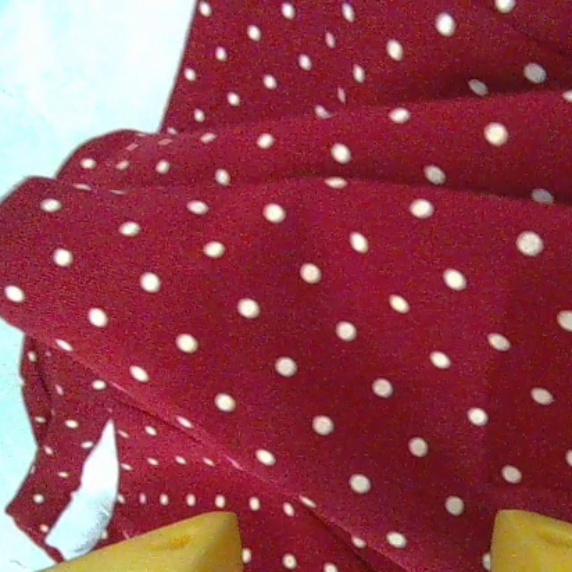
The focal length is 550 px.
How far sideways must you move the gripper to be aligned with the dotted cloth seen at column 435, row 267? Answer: right: 1.2 centimeters
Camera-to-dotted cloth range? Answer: 9.7 centimeters
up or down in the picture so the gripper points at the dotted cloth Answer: up
